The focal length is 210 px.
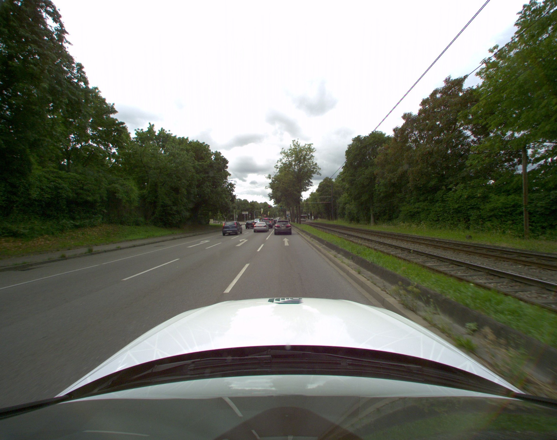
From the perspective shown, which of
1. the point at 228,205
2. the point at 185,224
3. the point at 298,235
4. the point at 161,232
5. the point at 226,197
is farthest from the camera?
the point at 226,197

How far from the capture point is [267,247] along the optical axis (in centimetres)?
1197

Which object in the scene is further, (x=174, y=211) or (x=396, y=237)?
(x=174, y=211)

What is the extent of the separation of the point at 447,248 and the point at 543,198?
5816 millimetres

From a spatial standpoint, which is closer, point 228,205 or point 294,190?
point 228,205

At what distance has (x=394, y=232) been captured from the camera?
2025 cm

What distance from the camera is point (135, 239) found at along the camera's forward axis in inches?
710

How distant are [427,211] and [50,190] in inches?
1192

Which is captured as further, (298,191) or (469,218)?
(298,191)

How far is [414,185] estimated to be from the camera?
19.7 metres

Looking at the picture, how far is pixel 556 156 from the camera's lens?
1122 cm

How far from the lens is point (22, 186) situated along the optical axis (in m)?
11.5

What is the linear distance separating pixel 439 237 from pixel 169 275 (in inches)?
655

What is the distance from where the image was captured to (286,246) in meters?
11.8

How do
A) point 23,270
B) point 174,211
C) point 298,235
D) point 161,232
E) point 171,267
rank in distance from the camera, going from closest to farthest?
point 171,267, point 23,270, point 298,235, point 161,232, point 174,211

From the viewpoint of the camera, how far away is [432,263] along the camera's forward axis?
7.74m

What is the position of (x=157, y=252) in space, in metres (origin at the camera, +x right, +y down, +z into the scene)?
(-6.62, 1.78, 11.04)

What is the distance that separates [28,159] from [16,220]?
387 centimetres

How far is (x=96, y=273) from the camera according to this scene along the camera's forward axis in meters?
6.57

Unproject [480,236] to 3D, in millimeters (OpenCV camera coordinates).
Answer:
(12696, 1088, 13346)

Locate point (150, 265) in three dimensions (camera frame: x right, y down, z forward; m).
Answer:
(-4.76, 1.66, 7.53)

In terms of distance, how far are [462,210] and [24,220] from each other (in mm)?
30199

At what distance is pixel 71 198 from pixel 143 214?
32.2 feet
